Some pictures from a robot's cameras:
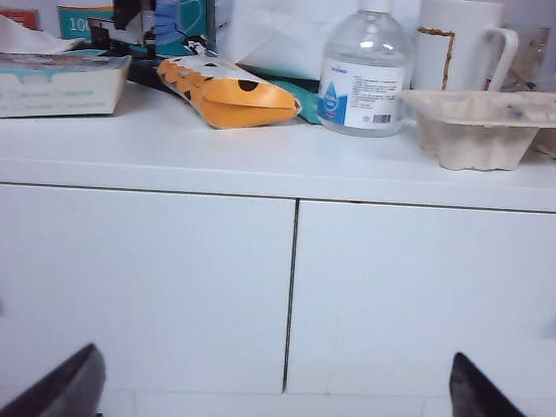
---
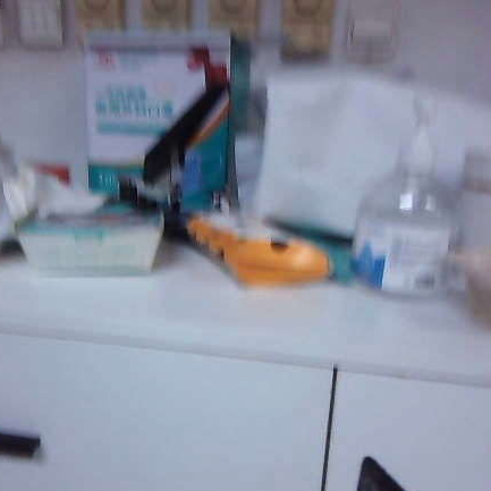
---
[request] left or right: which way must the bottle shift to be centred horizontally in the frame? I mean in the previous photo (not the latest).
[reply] left
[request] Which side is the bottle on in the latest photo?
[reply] right
